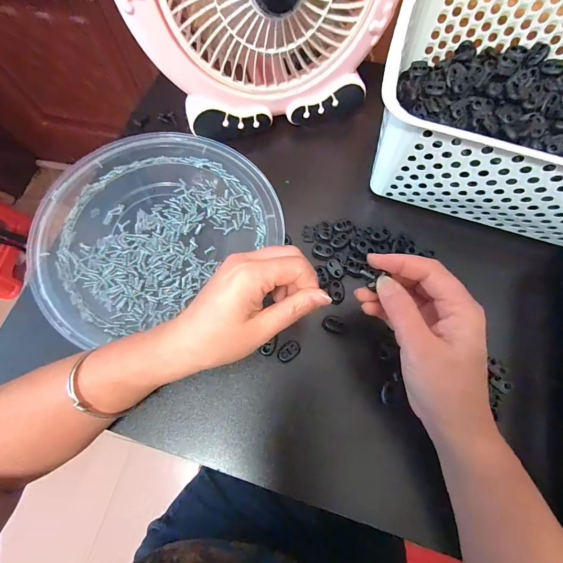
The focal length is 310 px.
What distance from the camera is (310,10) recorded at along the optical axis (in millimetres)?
276

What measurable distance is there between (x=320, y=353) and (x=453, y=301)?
0.565ft

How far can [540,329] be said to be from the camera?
30.1cm

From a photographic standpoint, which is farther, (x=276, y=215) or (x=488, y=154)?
(x=276, y=215)

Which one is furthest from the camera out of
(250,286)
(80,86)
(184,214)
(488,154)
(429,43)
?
(80,86)

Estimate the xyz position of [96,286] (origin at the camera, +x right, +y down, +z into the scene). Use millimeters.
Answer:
(-177, 4, 294)

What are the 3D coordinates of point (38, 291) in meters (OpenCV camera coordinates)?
(-0.224, 0.009, 0.282)

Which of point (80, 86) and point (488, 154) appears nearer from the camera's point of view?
point (488, 154)

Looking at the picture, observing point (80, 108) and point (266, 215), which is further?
point (80, 108)

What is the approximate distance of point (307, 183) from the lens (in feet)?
1.376

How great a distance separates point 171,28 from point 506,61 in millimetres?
343

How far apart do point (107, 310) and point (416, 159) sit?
1.022 feet

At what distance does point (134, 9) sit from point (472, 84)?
0.325m

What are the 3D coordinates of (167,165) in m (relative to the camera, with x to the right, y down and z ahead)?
(-0.127, -0.130, 0.344)

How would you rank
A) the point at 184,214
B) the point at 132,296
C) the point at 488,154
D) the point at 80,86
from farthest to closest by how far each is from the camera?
the point at 80,86 → the point at 184,214 → the point at 132,296 → the point at 488,154

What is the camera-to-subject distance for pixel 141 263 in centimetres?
30.3

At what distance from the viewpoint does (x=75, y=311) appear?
287 millimetres

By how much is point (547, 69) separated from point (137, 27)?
0.410 m

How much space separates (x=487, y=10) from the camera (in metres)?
0.323

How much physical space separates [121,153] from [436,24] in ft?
1.245

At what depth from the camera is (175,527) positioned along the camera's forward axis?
1.254 ft

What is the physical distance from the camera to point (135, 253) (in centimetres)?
30.6

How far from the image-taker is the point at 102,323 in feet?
0.940
